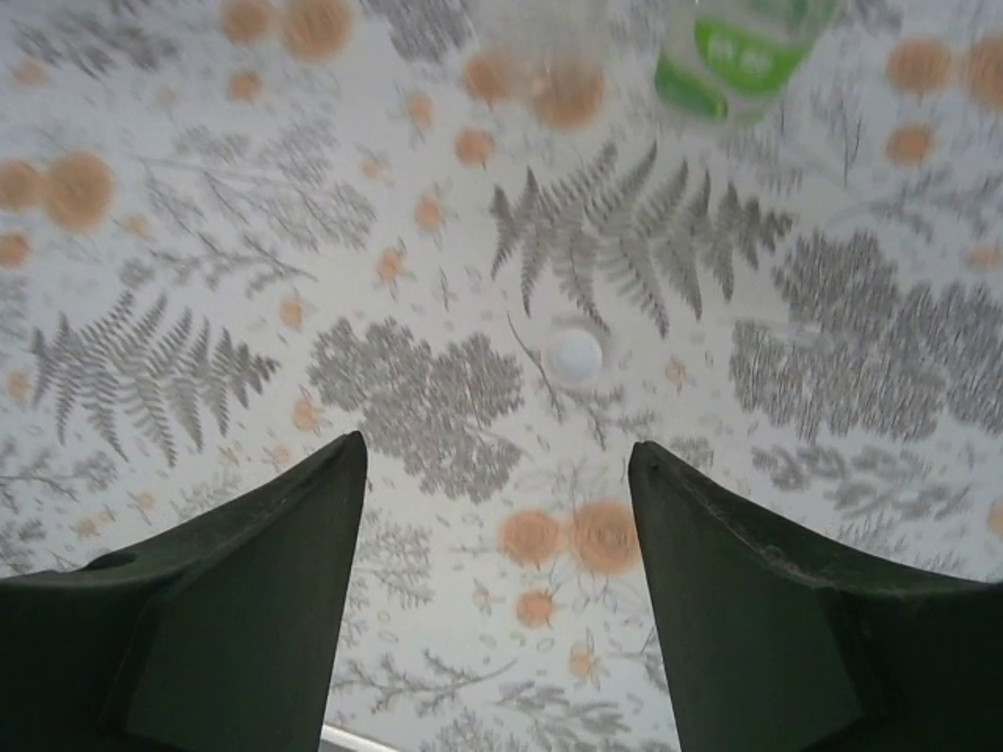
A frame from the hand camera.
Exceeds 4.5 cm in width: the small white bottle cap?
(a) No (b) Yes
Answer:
a
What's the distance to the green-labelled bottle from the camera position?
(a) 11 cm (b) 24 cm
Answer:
b
